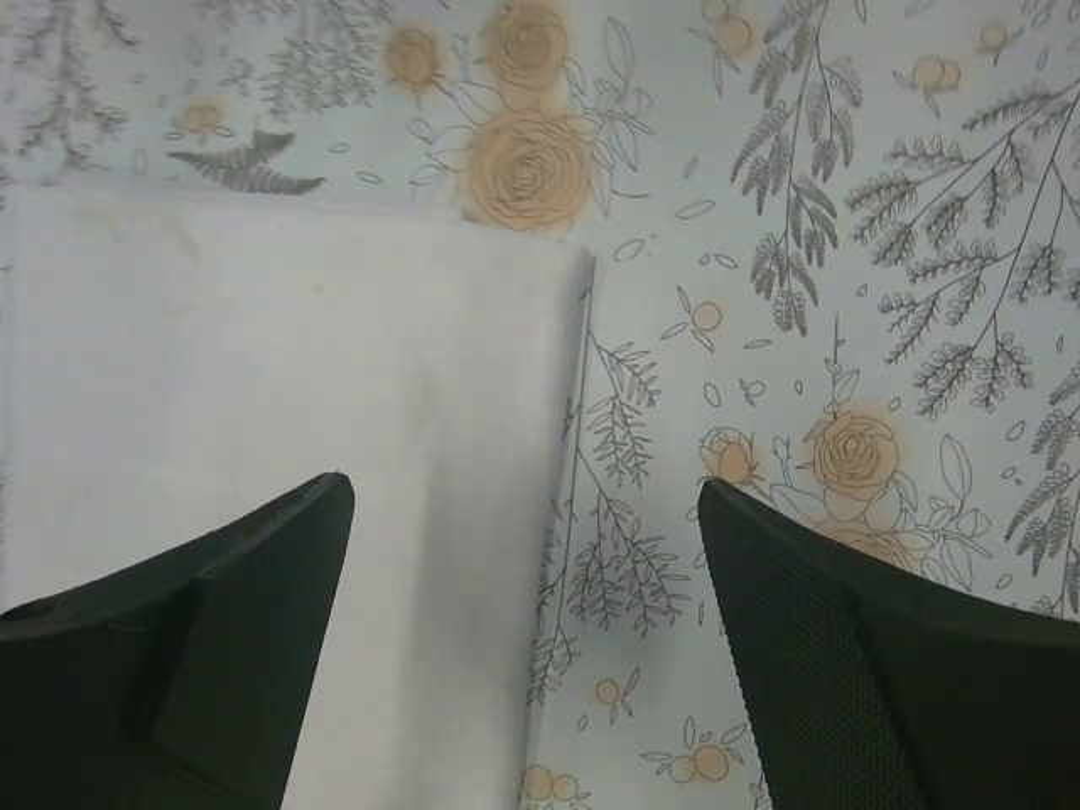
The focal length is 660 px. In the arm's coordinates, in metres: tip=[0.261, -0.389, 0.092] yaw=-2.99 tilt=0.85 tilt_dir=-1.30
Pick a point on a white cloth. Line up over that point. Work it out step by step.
White cloth: pixel (220, 350)
Spot straight below the gripper: (554, 457)
Gap right in the image ≈ -0.114 m
Gap up in the image ≈ 0.037 m
Image right, in the arm's axes = (cos(yaw), sin(yaw)) = (cos(-2.99), sin(-2.99)) = (-0.989, -0.151)
Image up, in the arm's axes = (-sin(yaw), cos(yaw)) = (0.151, -0.989)
Move = gap right × image right + gap up × image up = -0.114 × (-0.989, -0.151) + 0.037 × (0.151, -0.989) = (0.118, -0.019) m
Target = tip + move = (0.261, -0.389) + (0.118, -0.019) = (0.379, -0.408) m
Length of the move = √(0.118² + (-0.019)²) = 0.120 m
Lined up to begin with (within 0.02 m)? 0.120 ≥ 0.02, so no
